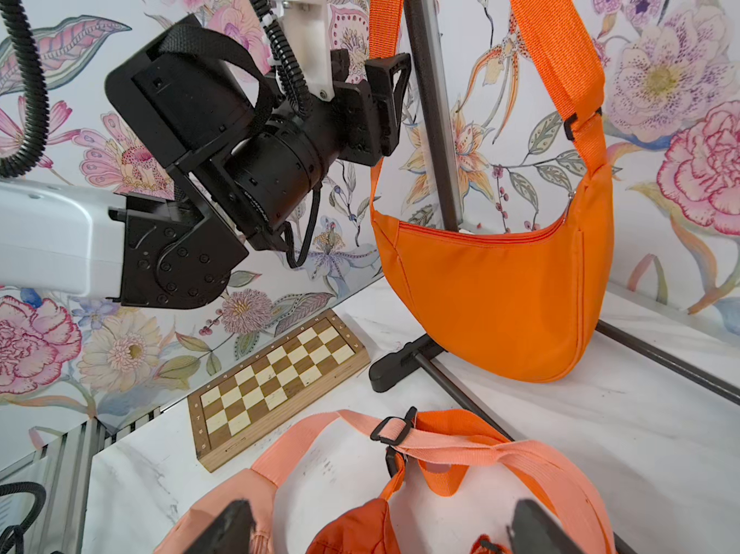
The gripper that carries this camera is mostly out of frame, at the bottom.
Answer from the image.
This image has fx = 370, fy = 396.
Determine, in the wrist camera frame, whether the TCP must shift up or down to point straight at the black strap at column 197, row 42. Pointing the TCP at the black strap at column 197, row 42 means moving it in the image up.
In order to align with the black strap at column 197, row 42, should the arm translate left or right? To center on the black strap at column 197, row 42, the arm must translate left.
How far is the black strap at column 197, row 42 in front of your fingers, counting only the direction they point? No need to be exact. The forward offset of the black strap at column 197, row 42 from the gripper's fingertips along the approach axis is 164 mm.
